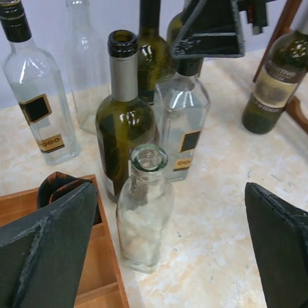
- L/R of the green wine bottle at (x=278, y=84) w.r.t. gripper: Right.
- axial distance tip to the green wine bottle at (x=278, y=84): 32.7 cm.
